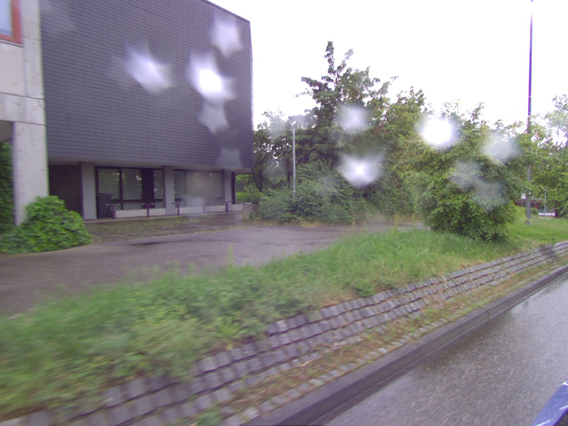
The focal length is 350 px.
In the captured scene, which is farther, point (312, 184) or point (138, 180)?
point (138, 180)

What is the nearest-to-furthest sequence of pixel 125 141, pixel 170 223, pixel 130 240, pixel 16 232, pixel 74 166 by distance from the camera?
pixel 16 232 < pixel 130 240 < pixel 170 223 < pixel 125 141 < pixel 74 166

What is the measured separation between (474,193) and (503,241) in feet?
4.53

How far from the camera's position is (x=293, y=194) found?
13.7 meters

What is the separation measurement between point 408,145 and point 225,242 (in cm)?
564

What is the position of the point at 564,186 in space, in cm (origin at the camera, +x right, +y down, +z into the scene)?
(3264, -298, 4019)

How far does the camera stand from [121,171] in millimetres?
18303

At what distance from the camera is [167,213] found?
58.8 ft

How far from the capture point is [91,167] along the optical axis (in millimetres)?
15230

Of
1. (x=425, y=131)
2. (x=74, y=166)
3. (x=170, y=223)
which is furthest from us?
(x=74, y=166)

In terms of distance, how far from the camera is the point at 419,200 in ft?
31.0

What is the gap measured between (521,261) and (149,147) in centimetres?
1378

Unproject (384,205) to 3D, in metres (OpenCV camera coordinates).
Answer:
(5.33, -0.37, 18.46)

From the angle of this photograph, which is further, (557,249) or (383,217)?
(383,217)

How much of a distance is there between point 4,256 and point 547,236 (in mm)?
13440

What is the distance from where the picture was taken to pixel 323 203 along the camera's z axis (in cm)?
1358

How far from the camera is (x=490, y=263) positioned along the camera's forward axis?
267 inches

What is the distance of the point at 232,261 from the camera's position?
237 inches

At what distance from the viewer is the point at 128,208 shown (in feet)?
54.1

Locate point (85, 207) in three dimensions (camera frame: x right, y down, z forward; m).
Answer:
(-8.38, -0.25, 15.09)

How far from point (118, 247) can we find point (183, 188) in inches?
565

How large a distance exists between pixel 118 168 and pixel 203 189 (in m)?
5.31

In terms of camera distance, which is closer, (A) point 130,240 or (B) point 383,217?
(A) point 130,240
